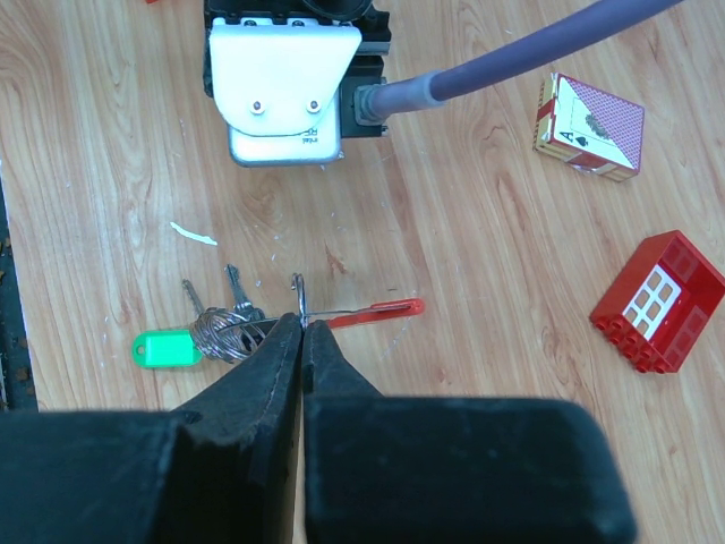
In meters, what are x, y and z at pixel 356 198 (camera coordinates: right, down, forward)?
(-0.005, -0.054, 0.363)

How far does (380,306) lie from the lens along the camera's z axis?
0.341m

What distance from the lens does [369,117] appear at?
0.173m

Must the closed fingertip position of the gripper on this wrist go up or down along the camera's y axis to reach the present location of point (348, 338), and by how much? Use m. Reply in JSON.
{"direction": "down", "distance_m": 0.030}

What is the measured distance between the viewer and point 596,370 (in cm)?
40.2

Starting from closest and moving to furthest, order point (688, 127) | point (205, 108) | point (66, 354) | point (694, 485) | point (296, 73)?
point (296, 73) → point (66, 354) → point (205, 108) → point (694, 485) → point (688, 127)

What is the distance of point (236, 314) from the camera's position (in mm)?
317

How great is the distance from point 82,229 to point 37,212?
29 millimetres

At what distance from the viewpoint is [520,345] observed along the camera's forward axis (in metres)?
0.385

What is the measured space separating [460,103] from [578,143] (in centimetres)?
10.1

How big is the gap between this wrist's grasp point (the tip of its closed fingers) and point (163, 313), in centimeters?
19.4

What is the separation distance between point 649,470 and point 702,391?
88 mm

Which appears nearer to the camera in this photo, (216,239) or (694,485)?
(216,239)

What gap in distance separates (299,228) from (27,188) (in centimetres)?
17.9

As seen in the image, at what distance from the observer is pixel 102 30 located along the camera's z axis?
0.325 meters

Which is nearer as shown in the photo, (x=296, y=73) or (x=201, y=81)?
(x=296, y=73)

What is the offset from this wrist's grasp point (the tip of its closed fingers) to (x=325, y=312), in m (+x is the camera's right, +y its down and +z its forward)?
(-0.008, 0.011, 0.187)

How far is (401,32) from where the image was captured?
1.316 ft

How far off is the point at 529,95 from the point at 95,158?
0.351 m

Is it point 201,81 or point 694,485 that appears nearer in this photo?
point 201,81

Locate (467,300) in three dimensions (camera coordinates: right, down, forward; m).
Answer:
(0.079, 0.022, 0.377)

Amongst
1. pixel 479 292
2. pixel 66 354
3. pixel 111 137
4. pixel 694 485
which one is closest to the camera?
pixel 66 354

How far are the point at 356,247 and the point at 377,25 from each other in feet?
0.551

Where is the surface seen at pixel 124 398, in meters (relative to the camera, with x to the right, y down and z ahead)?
(-0.149, 0.079, 0.291)

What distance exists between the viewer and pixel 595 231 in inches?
16.78

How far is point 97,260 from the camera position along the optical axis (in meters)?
0.300

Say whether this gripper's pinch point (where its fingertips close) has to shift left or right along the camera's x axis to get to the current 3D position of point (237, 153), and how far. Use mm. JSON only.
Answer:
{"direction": "left", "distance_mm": 27}
